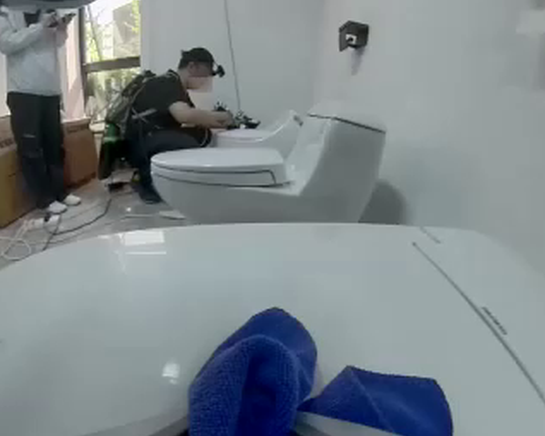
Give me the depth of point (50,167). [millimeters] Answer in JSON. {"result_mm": 1439}
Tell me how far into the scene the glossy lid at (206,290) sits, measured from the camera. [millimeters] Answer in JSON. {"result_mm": 197}
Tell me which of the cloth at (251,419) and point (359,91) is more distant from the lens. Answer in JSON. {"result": "point (359,91)"}
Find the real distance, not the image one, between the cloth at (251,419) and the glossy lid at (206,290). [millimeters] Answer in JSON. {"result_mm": 133}
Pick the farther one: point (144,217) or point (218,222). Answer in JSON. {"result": "point (144,217)"}
